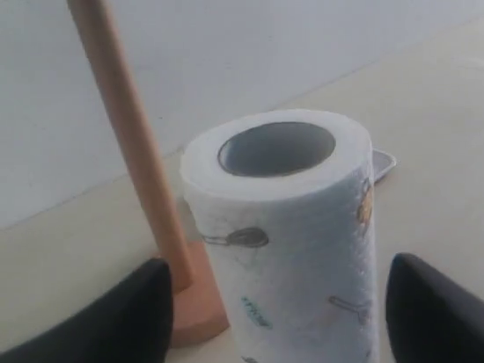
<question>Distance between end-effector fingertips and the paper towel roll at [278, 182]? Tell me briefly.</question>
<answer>5.5 cm from the fingertips.</answer>
